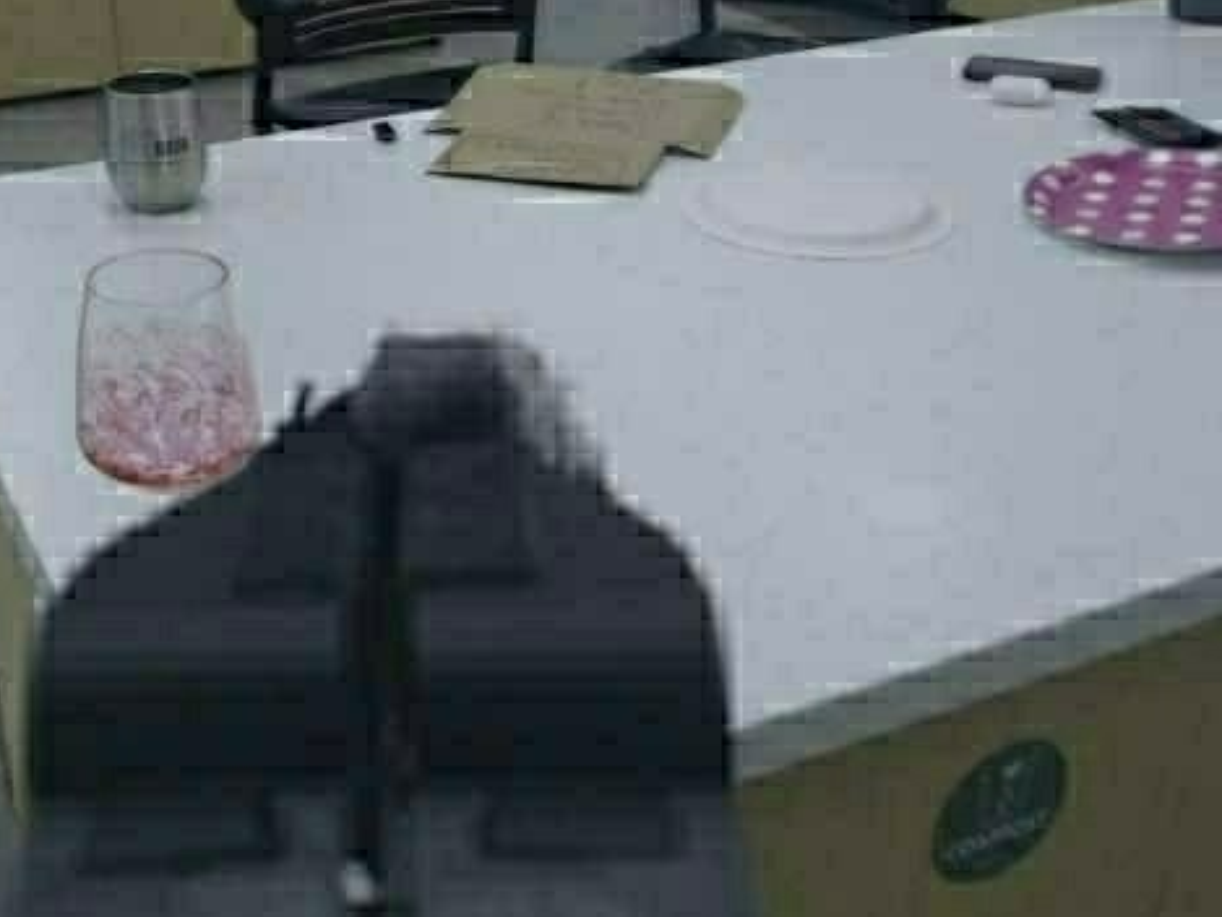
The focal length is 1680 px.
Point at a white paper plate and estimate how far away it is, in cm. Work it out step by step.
Location: (772, 212)
Opposite edges: (689, 213), (947, 213)
Size in pixels = 947 − 689 = 258 px
True size ≈ 20.4 cm
Depth = focal length × true size / size in pixels = 1680 × 20.4 / 258 = 132.8 cm
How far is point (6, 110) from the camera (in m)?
4.246
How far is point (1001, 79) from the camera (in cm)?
162.3
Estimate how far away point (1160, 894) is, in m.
1.012
